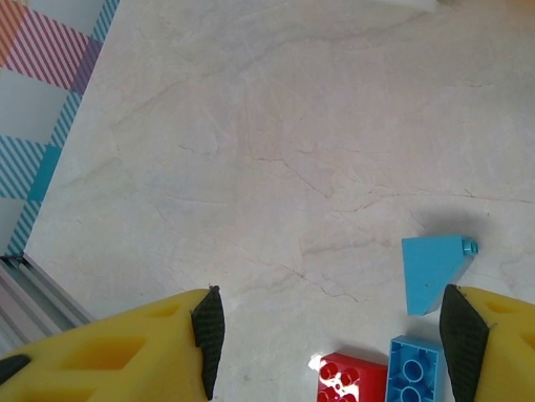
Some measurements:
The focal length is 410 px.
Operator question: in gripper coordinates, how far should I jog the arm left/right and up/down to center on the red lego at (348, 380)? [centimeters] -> Right: 1.4 centimeters / down: 18.7 centimeters
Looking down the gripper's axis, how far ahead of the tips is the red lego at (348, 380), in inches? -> Around 4.4 inches
